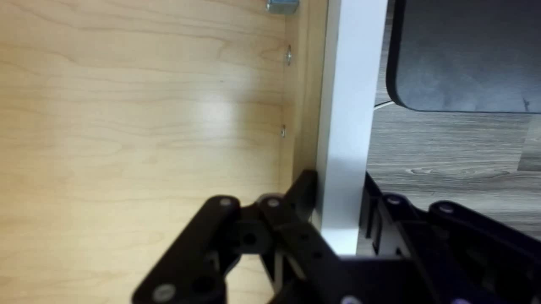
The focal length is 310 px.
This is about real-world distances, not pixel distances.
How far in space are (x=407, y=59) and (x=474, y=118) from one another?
999mm

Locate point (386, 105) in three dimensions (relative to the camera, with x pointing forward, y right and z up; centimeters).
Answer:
(98.6, 36.4, 15.3)

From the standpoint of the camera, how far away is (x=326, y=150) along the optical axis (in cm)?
13.1

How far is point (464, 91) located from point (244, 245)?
18.2cm

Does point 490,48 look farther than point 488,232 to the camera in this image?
Yes

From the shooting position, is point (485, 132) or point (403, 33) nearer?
point (403, 33)

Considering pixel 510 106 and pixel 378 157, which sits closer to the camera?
pixel 510 106

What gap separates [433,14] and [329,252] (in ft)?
0.559

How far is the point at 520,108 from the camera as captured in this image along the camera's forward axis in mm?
208

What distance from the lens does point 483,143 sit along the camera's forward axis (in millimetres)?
1041

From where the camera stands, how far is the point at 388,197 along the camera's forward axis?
128mm

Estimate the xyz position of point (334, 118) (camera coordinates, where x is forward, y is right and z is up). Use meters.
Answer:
(0.126, 0.025, 0.014)

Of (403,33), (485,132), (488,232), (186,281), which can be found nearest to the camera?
(186,281)

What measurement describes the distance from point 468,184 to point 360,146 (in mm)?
1158

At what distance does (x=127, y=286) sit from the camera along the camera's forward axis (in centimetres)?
24.0

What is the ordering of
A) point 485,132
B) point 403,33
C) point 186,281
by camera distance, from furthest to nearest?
1. point 485,132
2. point 403,33
3. point 186,281

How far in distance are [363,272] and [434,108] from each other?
0.157 m

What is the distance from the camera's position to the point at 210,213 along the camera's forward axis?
0.377 feet

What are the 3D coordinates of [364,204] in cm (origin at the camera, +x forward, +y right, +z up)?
(13.4, 4.0, -2.2)

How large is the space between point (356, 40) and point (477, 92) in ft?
0.431

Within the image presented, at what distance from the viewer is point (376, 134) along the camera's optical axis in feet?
3.314

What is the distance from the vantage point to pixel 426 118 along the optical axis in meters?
1.004

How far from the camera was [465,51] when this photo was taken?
0.194 meters
